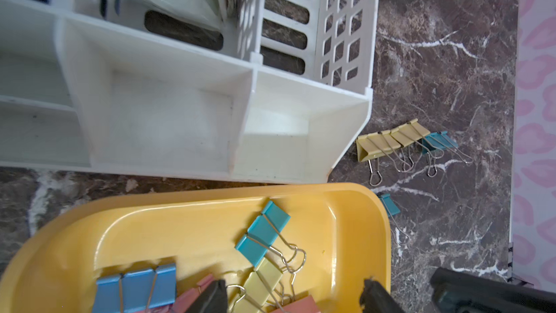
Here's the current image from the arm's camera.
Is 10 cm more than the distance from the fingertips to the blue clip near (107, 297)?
nope

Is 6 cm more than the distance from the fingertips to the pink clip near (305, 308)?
nope

